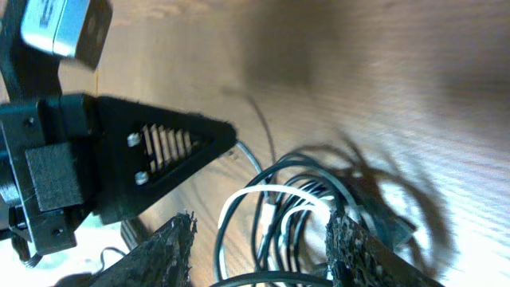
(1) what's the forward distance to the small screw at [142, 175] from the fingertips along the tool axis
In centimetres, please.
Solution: About 4.4 centimeters.
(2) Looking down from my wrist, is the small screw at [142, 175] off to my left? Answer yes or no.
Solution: yes
